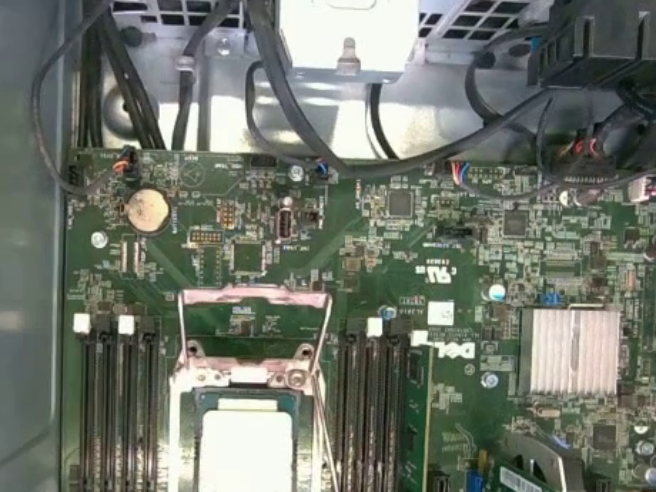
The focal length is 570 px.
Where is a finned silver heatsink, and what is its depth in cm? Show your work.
Position in the image: (569, 345)
Opposite edges: (522, 349), (617, 352)
Apparent size = √((617 − 522)² + (352 − 349)²) = 95 px
Actual size ≈ 4.7 cm
Distance from the camera = focal length × actual size / apparent size = 570 × 4.7 / 95 = 28.2 cm
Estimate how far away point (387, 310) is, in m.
0.275
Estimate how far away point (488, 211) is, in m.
0.283
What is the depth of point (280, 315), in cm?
28.2
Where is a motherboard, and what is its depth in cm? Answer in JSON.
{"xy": [408, 360], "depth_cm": 27.4}
